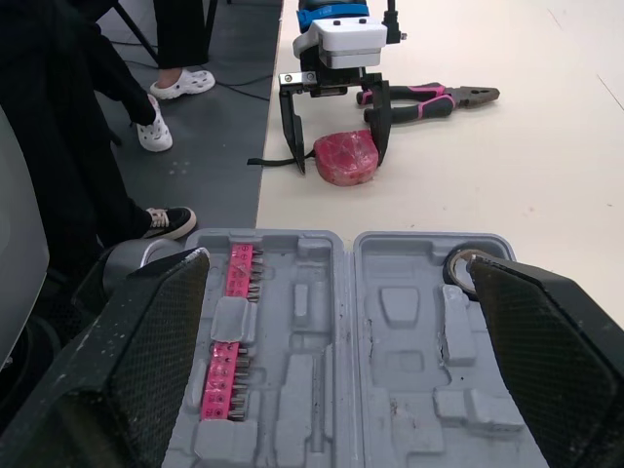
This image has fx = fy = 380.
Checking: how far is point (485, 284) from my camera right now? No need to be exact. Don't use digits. Nine centimetres
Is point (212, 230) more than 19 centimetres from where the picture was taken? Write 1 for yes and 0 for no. 1
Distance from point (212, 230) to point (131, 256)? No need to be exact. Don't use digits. Ten centimetres
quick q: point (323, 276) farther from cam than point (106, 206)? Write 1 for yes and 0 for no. 0
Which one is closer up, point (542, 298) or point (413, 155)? Point (542, 298)
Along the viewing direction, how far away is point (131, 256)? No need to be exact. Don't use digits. Thirty-four centimetres
